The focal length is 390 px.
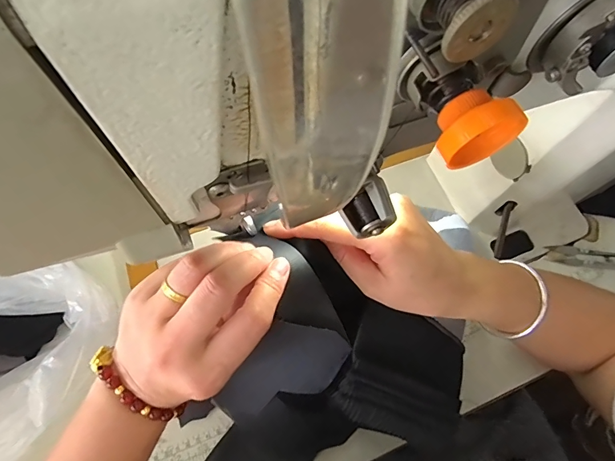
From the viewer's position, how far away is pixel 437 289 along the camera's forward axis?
25.7cm

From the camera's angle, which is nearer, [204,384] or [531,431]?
[204,384]

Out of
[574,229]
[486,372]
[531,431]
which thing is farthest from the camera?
[531,431]

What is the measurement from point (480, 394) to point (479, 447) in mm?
152

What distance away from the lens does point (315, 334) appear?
0.845 ft

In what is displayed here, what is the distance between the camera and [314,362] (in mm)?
262

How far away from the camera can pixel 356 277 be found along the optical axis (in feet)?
0.89

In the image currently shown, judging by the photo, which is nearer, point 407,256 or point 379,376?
point 407,256

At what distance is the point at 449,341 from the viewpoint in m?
0.34

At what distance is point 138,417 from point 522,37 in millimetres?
283

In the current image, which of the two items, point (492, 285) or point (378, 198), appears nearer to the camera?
point (378, 198)

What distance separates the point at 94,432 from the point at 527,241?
48.0cm

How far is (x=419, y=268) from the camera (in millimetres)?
248

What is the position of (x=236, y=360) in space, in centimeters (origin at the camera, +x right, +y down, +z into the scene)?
(-3.8, 6.9, 21.4)

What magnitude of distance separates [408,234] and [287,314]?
9.4 centimetres

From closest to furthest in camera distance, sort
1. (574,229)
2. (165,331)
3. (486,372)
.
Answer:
(165,331) → (486,372) → (574,229)

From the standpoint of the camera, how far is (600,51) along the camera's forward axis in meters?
0.13

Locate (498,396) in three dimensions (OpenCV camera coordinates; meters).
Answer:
(0.192, 0.166, 0.396)

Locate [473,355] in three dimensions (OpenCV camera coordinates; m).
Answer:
(0.172, 0.129, 0.405)

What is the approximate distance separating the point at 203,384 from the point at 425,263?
148 millimetres

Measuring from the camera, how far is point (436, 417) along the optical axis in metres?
0.32

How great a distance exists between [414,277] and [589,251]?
1.173 ft

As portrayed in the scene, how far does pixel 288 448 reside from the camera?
0.35 m
